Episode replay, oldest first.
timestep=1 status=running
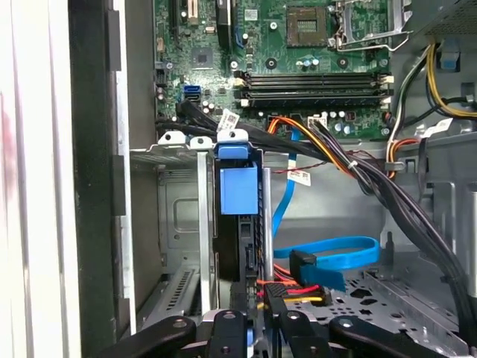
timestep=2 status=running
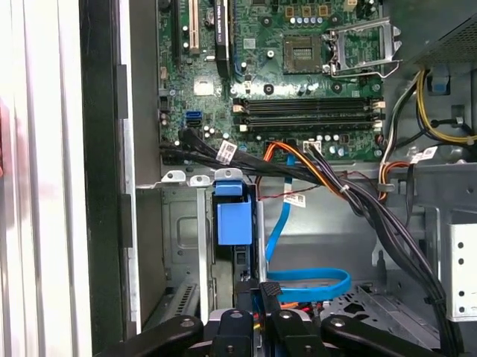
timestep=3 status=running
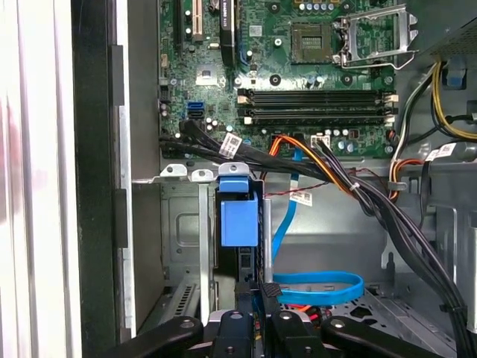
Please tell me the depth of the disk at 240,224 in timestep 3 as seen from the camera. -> 17.0 cm.
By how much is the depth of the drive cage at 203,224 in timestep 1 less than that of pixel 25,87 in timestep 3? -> 15.7 cm.
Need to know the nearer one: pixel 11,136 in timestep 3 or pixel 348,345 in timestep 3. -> Pixel 348,345 in timestep 3.
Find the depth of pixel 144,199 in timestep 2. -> 27.0 cm.
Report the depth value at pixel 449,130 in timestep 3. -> 27.6 cm.
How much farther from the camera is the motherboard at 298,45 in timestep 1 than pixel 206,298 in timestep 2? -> 11.8 cm.
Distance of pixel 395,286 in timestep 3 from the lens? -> 31.6 cm.
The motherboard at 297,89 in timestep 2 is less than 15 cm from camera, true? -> No.
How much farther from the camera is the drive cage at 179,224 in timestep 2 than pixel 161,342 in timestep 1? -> 24.2 cm.
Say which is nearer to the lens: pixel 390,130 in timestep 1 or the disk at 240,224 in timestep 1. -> The disk at 240,224 in timestep 1.
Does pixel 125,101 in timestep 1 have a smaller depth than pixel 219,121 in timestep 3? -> Yes.
